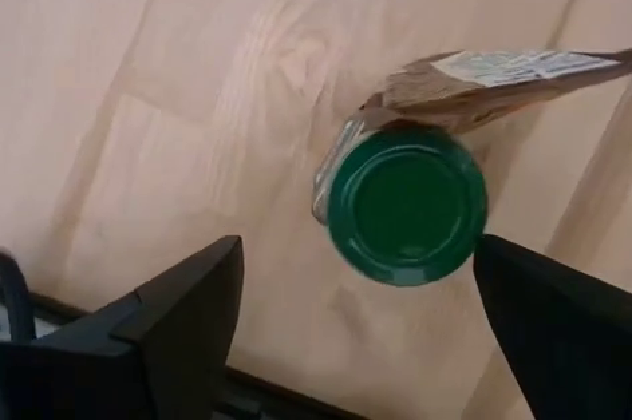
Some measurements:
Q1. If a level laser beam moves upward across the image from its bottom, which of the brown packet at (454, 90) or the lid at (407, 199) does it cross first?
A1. the lid

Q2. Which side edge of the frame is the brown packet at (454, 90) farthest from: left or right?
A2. left

